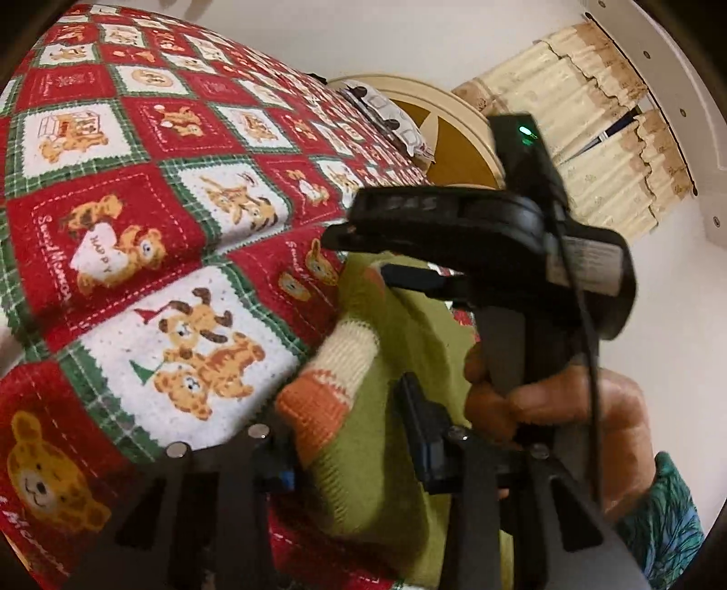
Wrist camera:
Estimate how far from the lens the point at x=323, y=315 is. In inches, please.

6.2 inches.

Check whether the distance from the camera to the point at x=585, y=263 is below 1 inch. (Y/N)

N.

Need to know the nearer one: the cream headboard at x=445, y=135 or the bedspread at x=136, y=226.

The bedspread.

the camera and the point at x=498, y=125 less than 2 inches apart? (Y/N)

N.

